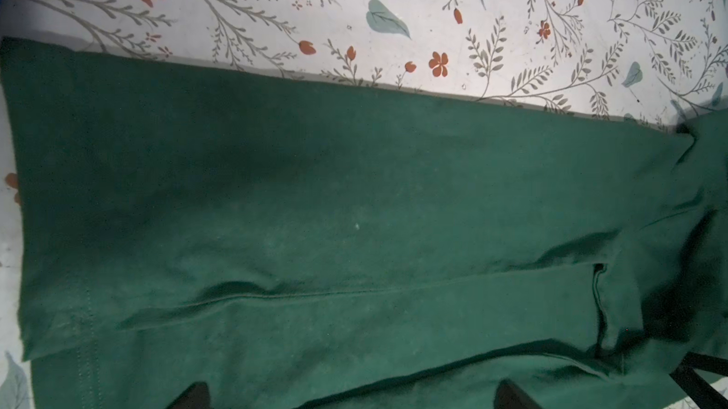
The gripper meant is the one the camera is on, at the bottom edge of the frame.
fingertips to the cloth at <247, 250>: 10.0 centimeters
